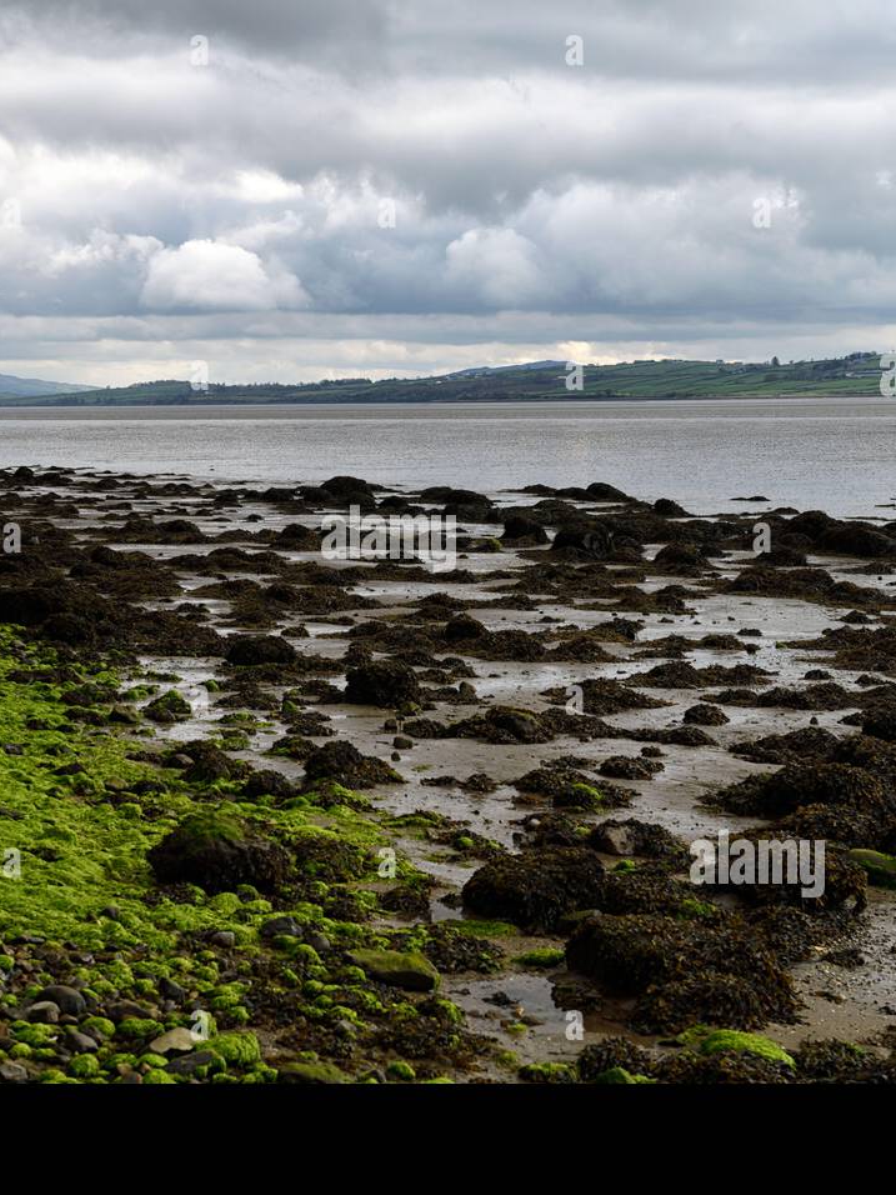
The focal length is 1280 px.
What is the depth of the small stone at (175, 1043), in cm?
775.0
